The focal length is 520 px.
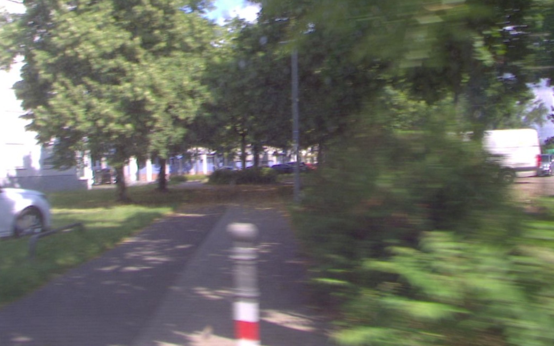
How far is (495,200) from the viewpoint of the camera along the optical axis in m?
3.09

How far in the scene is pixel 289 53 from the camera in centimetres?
1532

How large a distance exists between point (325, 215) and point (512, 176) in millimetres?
2185

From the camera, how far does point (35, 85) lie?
18.6 metres

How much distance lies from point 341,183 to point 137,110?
1234cm

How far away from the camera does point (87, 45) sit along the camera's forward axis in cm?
1555

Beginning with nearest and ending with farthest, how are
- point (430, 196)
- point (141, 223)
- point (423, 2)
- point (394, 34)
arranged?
point (423, 2) → point (394, 34) → point (430, 196) → point (141, 223)

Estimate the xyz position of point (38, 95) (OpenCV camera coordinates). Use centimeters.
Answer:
(-793, -248, 1741)

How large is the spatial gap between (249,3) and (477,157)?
104 inches

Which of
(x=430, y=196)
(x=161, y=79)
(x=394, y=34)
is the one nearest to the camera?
(x=394, y=34)

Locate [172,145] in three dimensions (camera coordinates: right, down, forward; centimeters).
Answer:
(-345, -88, 1735)

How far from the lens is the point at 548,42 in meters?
14.4

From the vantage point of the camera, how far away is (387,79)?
821cm

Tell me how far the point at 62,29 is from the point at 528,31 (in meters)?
12.7

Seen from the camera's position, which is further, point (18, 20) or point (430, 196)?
point (18, 20)

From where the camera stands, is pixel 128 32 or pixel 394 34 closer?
pixel 394 34

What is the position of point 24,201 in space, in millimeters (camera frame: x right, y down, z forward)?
(-4777, 511, 10037)

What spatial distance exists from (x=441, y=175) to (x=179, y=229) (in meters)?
6.35

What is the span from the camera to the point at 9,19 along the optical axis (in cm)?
1681

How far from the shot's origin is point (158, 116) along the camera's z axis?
17088 millimetres

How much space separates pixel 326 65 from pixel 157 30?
11305mm

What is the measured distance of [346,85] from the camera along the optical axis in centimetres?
1201

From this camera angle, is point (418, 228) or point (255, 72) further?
point (255, 72)
